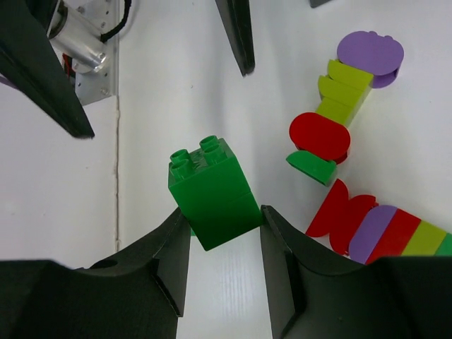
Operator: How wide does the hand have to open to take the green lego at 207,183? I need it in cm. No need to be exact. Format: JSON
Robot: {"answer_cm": 3}
